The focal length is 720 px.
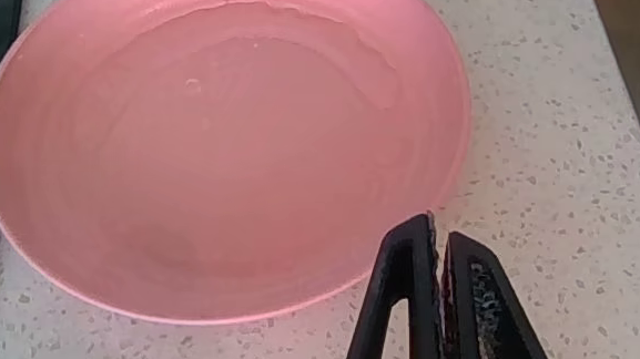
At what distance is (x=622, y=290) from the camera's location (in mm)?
280

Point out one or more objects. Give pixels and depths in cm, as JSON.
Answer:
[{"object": "pink plate", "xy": [222, 126], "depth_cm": 34.3}]

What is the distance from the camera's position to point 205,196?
0.321 meters

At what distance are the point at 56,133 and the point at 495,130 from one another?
197 mm

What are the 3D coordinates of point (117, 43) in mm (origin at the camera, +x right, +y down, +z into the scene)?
(-98, -65, 370)

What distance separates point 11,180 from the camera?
1.001ft

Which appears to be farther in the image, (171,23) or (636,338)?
(171,23)

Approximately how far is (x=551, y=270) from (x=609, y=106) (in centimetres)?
9.2

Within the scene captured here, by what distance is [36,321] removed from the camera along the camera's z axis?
0.293 meters

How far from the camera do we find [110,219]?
309 mm

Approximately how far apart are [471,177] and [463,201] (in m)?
0.013

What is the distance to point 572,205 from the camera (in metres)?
0.303

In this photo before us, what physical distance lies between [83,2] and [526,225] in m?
0.236

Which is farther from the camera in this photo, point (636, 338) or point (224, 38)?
point (224, 38)

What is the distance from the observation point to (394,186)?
304mm

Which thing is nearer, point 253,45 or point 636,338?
point 636,338

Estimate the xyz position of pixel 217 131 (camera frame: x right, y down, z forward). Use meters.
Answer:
(-0.046, -0.021, 0.342)

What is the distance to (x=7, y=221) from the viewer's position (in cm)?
28.8
